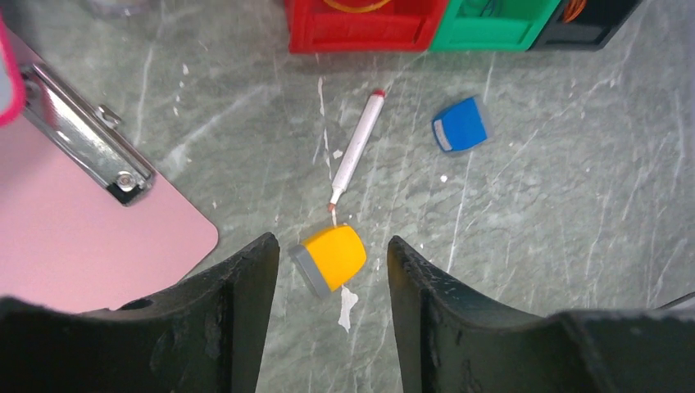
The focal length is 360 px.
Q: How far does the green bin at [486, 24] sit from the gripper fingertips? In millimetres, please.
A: About 259 mm.
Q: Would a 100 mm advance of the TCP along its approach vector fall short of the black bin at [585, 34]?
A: Yes.
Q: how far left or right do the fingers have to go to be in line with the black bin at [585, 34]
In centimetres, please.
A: Right by 25.5 cm.
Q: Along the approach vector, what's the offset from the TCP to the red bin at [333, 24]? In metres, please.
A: About 0.172 m.
